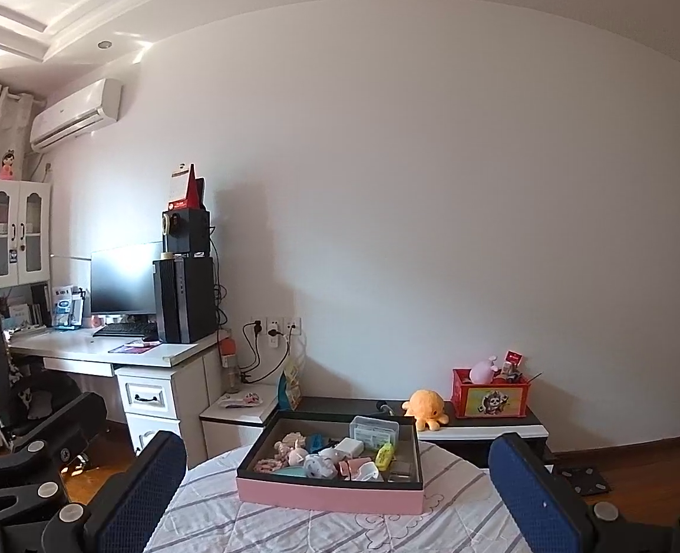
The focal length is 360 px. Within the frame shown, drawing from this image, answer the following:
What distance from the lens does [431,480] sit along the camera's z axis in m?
0.526

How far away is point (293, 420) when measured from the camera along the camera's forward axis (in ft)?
2.292

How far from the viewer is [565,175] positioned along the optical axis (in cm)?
154.7

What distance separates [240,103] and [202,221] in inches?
27.80

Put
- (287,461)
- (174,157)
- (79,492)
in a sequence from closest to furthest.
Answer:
(287,461)
(79,492)
(174,157)

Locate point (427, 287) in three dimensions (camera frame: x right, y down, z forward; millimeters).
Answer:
(403, 45, 1649)

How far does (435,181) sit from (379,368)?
93.1 cm

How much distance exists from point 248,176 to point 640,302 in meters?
2.195

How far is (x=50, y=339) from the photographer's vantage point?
5.180ft

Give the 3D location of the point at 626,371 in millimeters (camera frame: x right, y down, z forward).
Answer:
(1596, 450, 1497)

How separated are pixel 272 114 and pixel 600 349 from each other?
209.3 centimetres

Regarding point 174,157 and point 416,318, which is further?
point 174,157

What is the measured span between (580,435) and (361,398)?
4.159 feet

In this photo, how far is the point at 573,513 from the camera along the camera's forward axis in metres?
0.063

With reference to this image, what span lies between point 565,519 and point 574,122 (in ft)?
6.896

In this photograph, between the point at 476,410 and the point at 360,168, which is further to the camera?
the point at 360,168

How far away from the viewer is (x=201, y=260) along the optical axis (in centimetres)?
158.7

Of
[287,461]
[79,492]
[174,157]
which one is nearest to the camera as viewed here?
[287,461]

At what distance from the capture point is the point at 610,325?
151.5 cm

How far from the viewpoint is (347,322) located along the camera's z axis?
5.575 feet

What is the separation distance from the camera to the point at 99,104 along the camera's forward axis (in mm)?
1690

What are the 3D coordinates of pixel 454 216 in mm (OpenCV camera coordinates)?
(528, -293, 1630)

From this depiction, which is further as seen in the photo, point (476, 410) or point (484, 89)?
point (484, 89)
